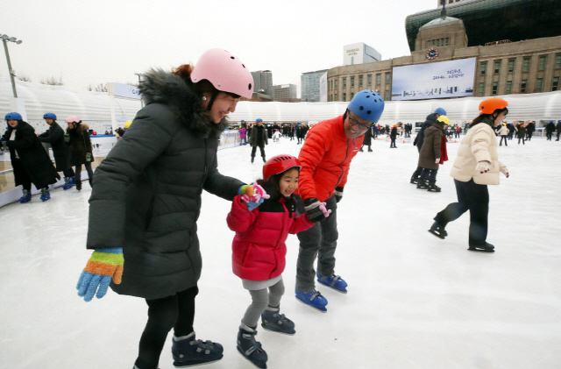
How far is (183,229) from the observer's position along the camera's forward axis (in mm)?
1143

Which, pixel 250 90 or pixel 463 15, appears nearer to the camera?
pixel 250 90

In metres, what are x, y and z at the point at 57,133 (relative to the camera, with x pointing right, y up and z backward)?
(-3.81, 0.87, -5.02)

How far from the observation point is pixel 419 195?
17.0ft

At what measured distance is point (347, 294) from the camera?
2121mm

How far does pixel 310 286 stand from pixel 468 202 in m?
1.90

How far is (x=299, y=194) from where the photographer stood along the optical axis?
5.31 ft

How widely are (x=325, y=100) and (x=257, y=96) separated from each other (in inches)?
639

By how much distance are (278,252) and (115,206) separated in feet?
2.72

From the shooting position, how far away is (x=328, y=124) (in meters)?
1.83

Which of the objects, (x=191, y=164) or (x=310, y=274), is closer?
(x=191, y=164)

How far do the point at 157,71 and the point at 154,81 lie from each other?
0.05m

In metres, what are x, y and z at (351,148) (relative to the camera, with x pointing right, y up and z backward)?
(0.45, 0.23, -1.89)

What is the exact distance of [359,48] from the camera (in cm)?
7669

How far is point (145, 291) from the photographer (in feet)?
3.54

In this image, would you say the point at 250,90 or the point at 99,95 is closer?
the point at 250,90

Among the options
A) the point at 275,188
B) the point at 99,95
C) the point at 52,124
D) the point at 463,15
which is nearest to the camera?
the point at 275,188

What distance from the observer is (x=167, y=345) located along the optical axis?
1.62 metres

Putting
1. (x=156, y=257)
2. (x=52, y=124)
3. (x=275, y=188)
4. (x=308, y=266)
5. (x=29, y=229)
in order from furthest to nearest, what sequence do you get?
(x=52, y=124)
(x=29, y=229)
(x=308, y=266)
(x=275, y=188)
(x=156, y=257)

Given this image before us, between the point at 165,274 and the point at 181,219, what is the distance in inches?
8.3

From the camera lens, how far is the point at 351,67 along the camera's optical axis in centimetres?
5281

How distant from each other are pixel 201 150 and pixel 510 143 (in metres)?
21.1

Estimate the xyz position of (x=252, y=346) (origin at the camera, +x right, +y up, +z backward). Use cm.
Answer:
(-14, -82, -148)
